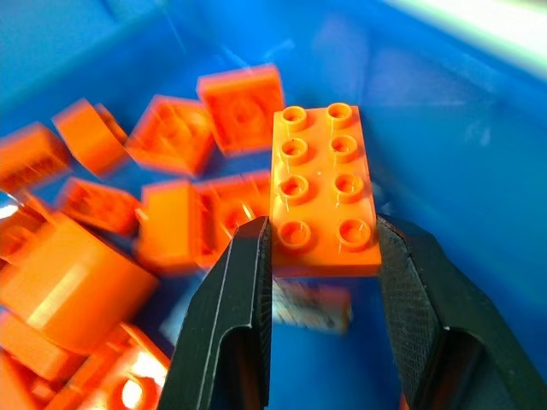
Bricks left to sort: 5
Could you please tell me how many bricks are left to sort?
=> 5 bricks
does the flat orange brick located at 325,188 sit closer to the lens than point 226,231 does
Answer in JSON.
=> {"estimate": true}
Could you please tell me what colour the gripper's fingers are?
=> Black
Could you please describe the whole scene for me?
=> A gripper with two black fingers is holding an orange toy building brick with studs on top. Below it is a blue container, with more orange bricks, mostly blurred, gathered on the left side.
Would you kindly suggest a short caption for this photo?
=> Gripper holding an orange toy brick
Compare the depth of point 30,213 and the point located at 312,308; which is closer to the camera? Answer in JSON.
=> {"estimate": "point located at 312,308"}
